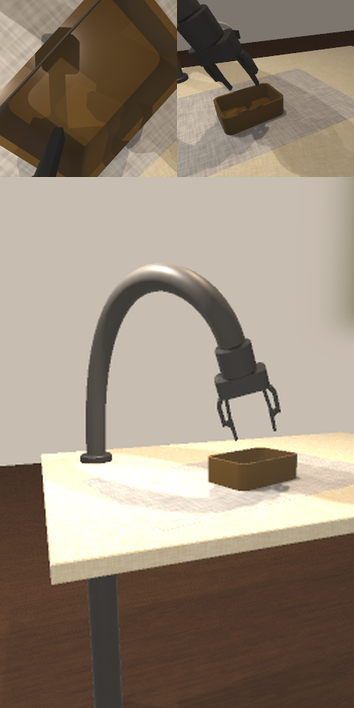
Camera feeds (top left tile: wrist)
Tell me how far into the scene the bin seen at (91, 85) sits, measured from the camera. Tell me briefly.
The distance from the camera to the bin seen at (91, 85) is 8.7 in.
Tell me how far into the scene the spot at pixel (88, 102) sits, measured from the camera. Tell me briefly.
The distance from the camera to the spot at pixel (88, 102) is 8.9 in.
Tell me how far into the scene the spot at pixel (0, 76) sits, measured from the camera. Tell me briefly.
The distance from the camera to the spot at pixel (0, 76) is 8.1 in.
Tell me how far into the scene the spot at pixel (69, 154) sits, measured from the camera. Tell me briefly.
The distance from the camera to the spot at pixel (69, 154) is 9.0 in.
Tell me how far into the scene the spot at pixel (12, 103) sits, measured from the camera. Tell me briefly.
The distance from the camera to the spot at pixel (12, 103) is 8.3 in.
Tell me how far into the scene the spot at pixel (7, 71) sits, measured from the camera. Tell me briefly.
The distance from the camera to the spot at pixel (7, 71) is 8.1 in.
